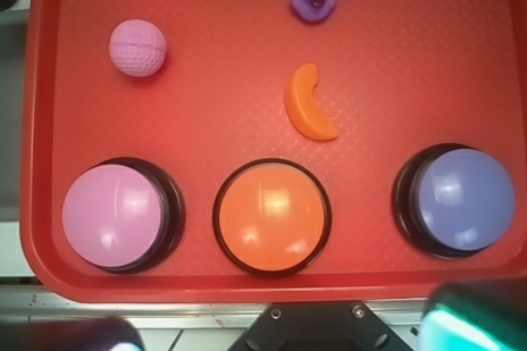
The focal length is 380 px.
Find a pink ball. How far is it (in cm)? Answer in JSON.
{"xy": [137, 48], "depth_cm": 25.9}
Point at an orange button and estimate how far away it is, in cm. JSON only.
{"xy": [270, 216], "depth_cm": 24.8}
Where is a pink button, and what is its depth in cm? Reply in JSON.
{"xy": [117, 216], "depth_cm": 24.9}
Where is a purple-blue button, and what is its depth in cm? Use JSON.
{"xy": [460, 200], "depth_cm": 25.5}
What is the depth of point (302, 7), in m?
0.28
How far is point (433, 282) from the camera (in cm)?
28.2
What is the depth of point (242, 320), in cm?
28.3
